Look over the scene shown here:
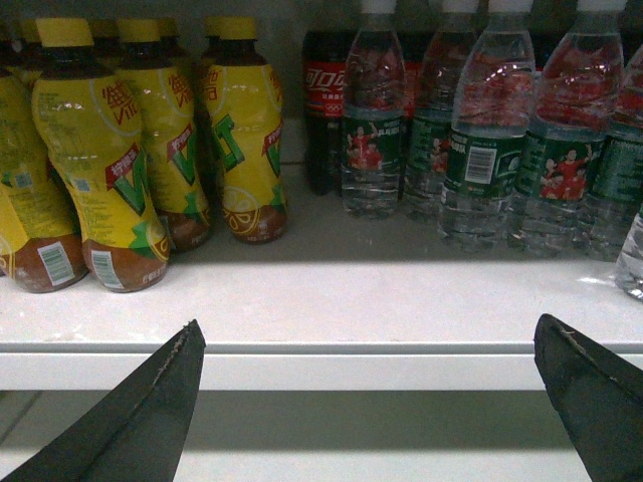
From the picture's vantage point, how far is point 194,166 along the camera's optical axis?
0.377 m

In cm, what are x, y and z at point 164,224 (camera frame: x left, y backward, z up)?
(15.3, -37.3, 2.3)

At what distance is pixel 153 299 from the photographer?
13.26 inches

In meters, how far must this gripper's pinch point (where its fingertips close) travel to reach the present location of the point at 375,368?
0.206

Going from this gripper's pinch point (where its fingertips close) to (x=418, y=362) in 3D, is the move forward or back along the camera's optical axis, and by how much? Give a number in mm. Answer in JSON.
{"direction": "forward", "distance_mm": 193}

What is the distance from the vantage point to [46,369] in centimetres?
29.1

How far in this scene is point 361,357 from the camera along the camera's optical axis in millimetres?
292

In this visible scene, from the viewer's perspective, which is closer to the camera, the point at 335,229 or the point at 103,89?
the point at 103,89

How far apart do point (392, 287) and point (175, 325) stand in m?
0.180

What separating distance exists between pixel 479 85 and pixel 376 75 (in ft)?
0.332

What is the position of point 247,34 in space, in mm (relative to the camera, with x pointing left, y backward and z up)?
(68, -334, 178)

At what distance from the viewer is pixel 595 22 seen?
0.995 feet

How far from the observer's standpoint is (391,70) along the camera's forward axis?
0.390 metres

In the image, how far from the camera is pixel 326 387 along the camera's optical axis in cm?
29.9

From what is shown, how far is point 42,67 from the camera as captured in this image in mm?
286

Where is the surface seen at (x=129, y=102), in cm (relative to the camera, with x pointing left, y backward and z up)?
(14.5, -29.2, 10.6)

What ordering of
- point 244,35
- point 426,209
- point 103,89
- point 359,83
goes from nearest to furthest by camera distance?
point 103,89 → point 244,35 → point 359,83 → point 426,209

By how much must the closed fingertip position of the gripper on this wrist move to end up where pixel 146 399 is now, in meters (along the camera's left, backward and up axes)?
(0.042, 0.027, -0.004)

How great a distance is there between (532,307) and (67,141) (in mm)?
368

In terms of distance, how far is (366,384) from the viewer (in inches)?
11.75

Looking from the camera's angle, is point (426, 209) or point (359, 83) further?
point (426, 209)

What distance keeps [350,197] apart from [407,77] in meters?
0.138

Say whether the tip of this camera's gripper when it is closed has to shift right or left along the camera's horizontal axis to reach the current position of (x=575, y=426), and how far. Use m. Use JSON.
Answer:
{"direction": "right", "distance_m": 0.044}

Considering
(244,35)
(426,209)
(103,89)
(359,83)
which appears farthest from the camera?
(426,209)

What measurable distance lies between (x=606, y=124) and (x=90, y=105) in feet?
1.276

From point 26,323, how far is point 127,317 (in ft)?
0.243

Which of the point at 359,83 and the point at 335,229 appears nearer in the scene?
the point at 359,83
